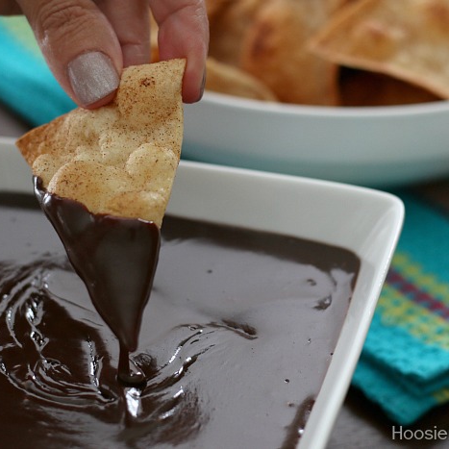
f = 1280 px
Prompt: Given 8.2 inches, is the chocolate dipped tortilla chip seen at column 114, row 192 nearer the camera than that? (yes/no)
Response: No

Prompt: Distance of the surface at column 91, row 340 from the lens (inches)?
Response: 12.1 inches

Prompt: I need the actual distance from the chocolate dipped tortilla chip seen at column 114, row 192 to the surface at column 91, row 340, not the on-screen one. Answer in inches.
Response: 1.5 inches

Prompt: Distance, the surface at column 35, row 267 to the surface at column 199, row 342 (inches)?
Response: 2.2 inches

